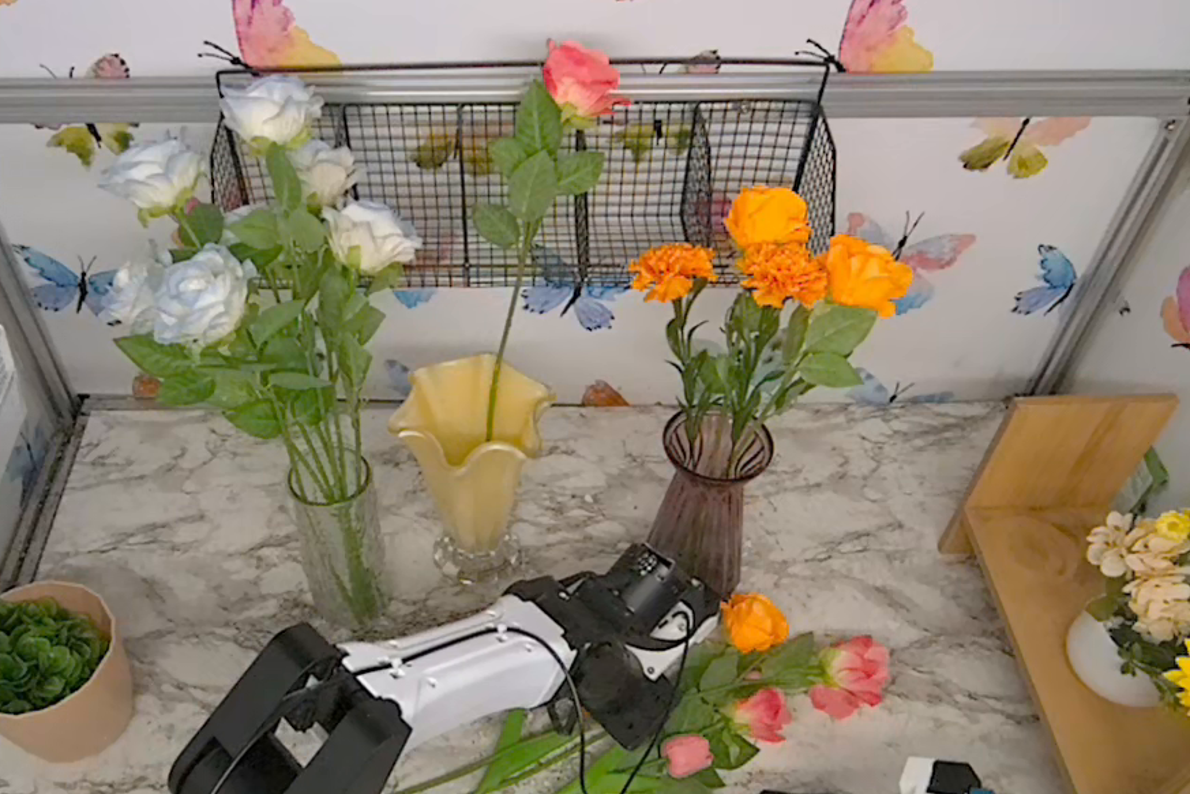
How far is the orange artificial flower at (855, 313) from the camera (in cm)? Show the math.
Physical size ≈ 12.0 cm
Edges: (834, 387), (876, 239)
Apparent size = √((876 - 834)² + (387 - 239)²) = 154 px
Focal length ≈ 1030 px
Distance = focal length × physical size / apparent size = 1030 × 12.0 / 154 = 80.3 cm
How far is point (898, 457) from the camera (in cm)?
118.5
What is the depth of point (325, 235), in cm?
80.9
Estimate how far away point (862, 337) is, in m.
0.836
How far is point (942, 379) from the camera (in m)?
1.227
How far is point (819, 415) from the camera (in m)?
1.232
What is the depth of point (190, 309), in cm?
75.7
